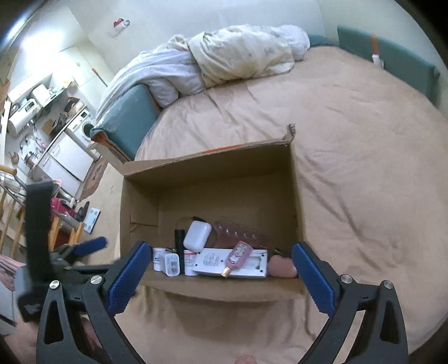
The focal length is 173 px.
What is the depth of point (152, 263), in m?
0.311
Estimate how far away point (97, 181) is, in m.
1.778
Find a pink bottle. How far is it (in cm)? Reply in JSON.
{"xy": [239, 256], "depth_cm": 24.2}
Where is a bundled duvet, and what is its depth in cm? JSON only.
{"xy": [240, 56], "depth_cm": 61.2}
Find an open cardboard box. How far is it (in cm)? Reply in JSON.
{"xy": [212, 179], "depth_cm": 31.4}
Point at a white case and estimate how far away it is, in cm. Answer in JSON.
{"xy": [197, 236], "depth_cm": 28.1}
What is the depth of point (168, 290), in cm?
20.1
